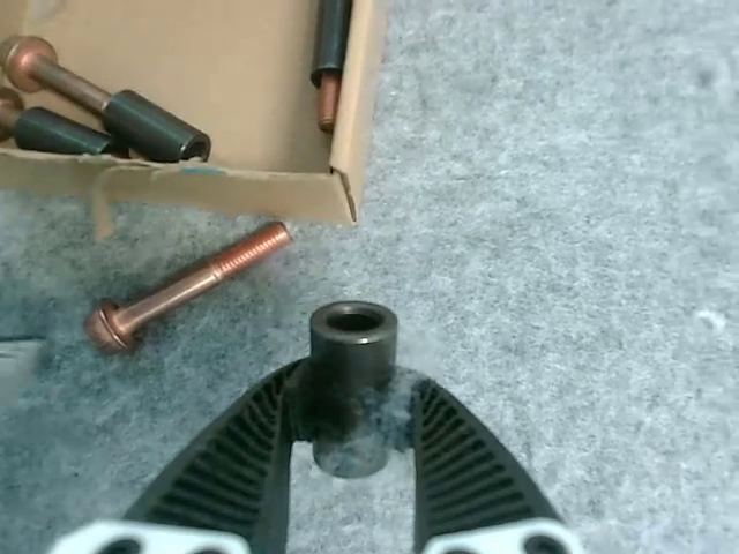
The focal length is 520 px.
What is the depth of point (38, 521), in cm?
17.7
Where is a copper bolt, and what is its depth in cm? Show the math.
Pixel: (111, 326)
Edges: (93, 340), (269, 224)
Size in the image = sqrt((269 - 93)^2 + (340 - 224)^2) = 211 px
Physical size: about 7.1 cm
Depth = focal length * physical size / size in the image = 520 * 7.1 / 211 = 17.5 cm
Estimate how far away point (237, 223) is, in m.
0.195
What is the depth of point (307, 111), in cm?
20.0
